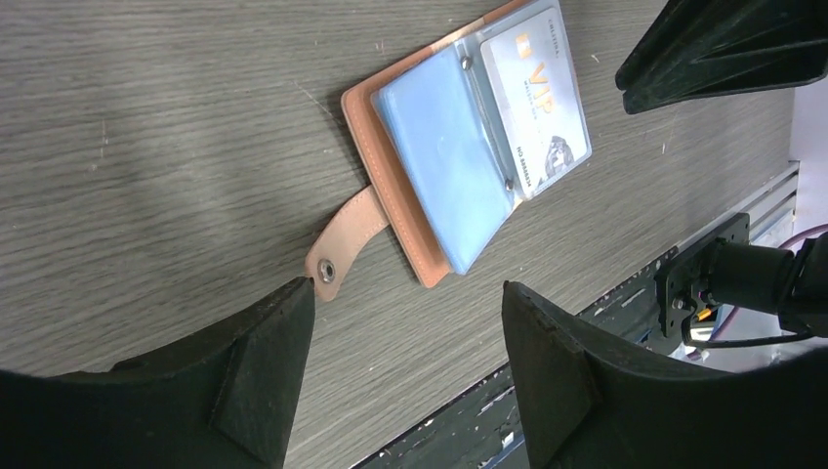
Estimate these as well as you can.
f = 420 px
Operator: Which way should I jog the tool to line it up with the white credit card at (x=527, y=63), left or right? Answer in JSON.
Robot: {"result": "right"}
Operator: How far forward along the approach axis does the white credit card at (x=527, y=63) sit relative to the gripper's fingertips (inches)? A rough figure will do. Answer in JSON.
Robot: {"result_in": 5}
